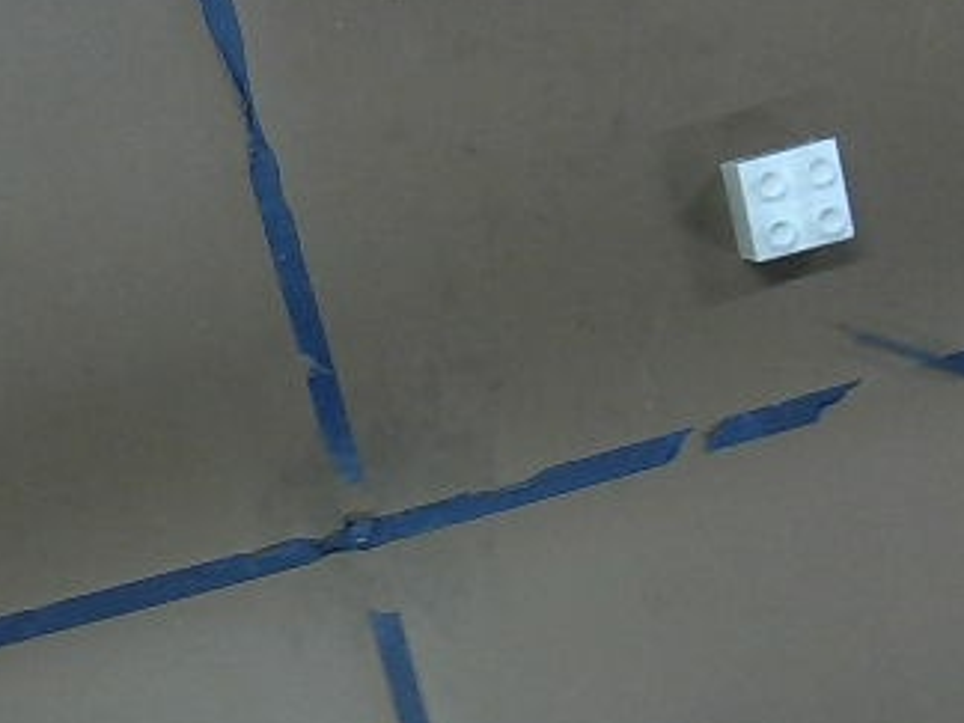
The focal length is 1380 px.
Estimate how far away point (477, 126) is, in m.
0.448
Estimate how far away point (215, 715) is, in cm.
47.5
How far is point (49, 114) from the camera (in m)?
0.443
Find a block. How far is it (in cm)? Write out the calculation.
Location: (789, 206)
Edges: (733, 213), (844, 189)
Apparent size = sqrt((844 - 733)^2 + (213 - 189)^2) = 114 px
Actual size: about 3.5 cm
Depth = focal length * actual size / apparent size = 1380 * 3.5 / 114 = 42.4 cm
